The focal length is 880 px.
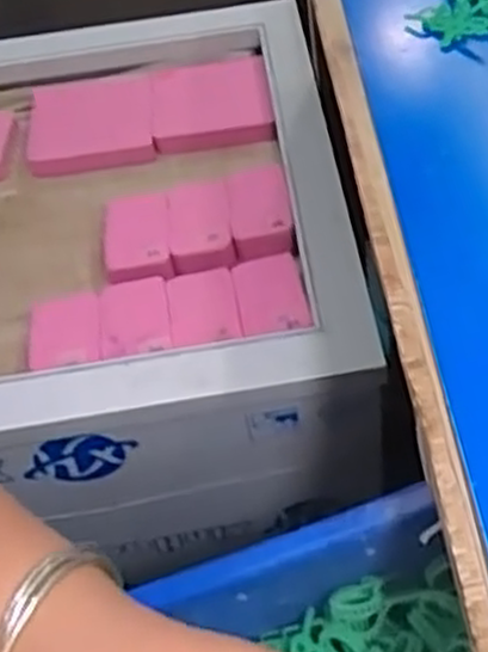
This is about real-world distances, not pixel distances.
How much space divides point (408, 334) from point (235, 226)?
281 millimetres

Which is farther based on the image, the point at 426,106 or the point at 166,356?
the point at 166,356

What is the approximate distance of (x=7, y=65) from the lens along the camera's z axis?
759 millimetres

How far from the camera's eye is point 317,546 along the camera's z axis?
1.319ft

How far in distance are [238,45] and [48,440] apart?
39.3cm

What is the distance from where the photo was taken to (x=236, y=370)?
1.773 feet

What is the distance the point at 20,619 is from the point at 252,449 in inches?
13.12

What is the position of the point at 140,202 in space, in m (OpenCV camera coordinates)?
(-0.075, -0.090, 0.642)

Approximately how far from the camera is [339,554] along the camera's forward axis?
40.6 cm

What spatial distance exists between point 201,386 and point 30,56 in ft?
1.280

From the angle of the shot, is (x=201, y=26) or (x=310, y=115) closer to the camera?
(x=310, y=115)

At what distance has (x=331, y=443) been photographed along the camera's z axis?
0.603 metres

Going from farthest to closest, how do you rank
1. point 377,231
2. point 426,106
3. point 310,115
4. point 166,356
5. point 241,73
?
point 241,73
point 310,115
point 166,356
point 426,106
point 377,231

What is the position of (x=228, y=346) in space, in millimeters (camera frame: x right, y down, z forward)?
(-9, 11, 550)

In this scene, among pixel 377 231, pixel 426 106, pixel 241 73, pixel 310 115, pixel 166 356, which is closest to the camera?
pixel 377 231

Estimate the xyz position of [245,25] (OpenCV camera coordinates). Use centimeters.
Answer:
(0.0, -26.5, 75.4)

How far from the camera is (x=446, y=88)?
44.9cm

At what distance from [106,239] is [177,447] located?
0.507 ft

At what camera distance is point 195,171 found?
71.1 centimetres

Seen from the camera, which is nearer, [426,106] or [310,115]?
[426,106]

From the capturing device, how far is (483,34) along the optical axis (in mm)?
466

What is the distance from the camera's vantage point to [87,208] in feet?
2.269

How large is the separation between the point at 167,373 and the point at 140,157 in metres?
0.234
